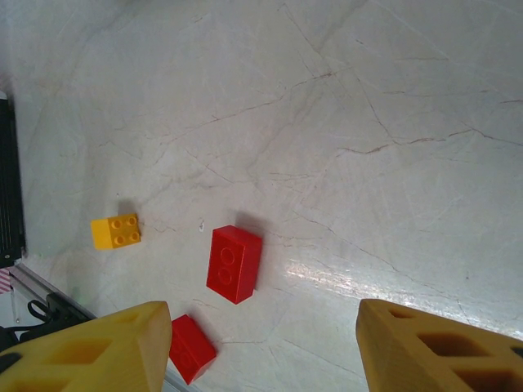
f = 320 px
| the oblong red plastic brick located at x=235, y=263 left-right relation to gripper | left |
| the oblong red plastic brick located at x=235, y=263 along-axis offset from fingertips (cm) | 11.6 |
